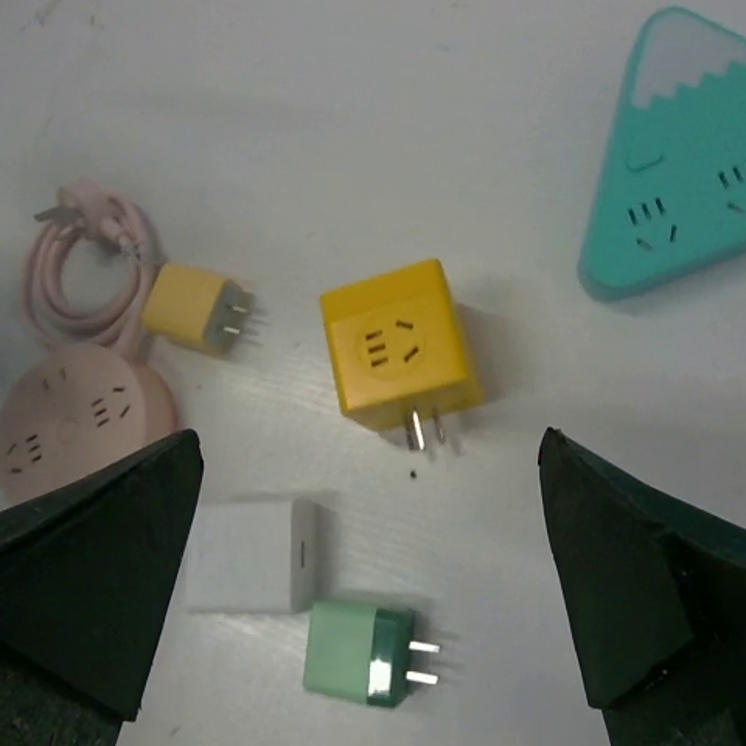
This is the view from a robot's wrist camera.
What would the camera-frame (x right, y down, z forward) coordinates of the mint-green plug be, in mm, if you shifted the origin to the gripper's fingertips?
(-5, 107, 119)
